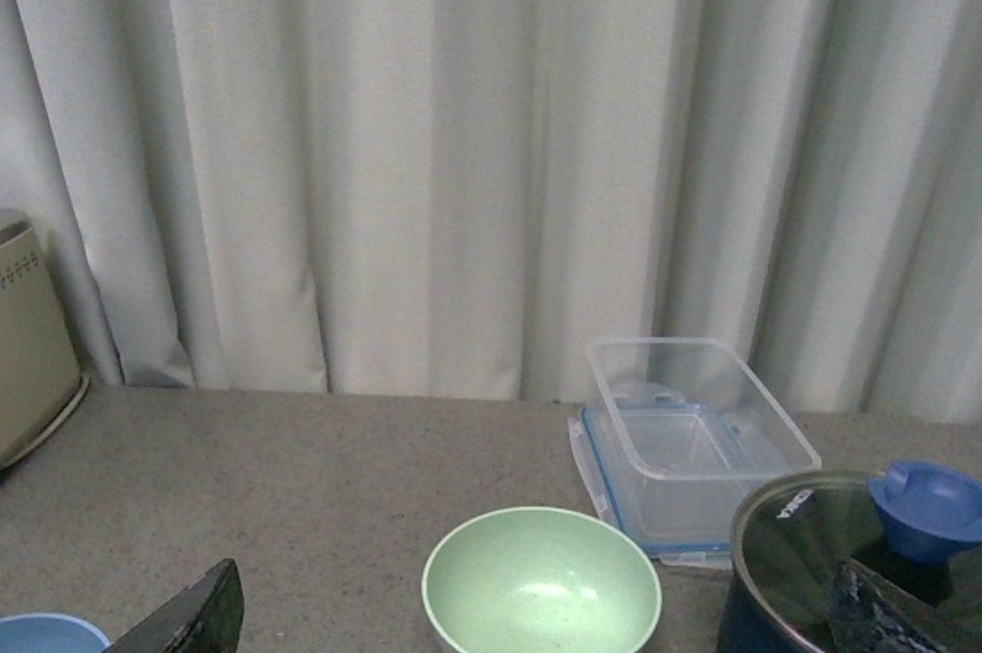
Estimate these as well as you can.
Question: Straight-line distance, gripper fingertips to the green bowl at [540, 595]?
Answer: 372 mm

